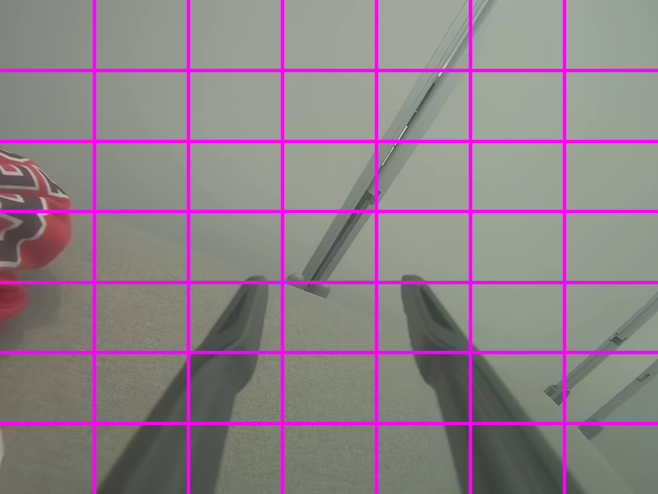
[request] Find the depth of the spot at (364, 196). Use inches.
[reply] 29.7 in.
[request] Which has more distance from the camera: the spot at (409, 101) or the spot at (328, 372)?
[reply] The spot at (409, 101).
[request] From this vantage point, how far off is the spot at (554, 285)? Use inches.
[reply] 35.7 in.
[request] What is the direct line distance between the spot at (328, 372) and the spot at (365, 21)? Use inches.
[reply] 23.2 in.
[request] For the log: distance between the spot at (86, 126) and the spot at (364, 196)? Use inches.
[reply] 21.4 in.
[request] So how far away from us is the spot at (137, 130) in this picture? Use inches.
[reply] 24.6 in.
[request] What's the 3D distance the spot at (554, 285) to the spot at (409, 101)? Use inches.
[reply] 25.9 in.
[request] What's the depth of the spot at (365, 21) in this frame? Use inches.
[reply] 23.6 in.
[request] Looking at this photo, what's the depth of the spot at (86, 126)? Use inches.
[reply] 24.1 in.
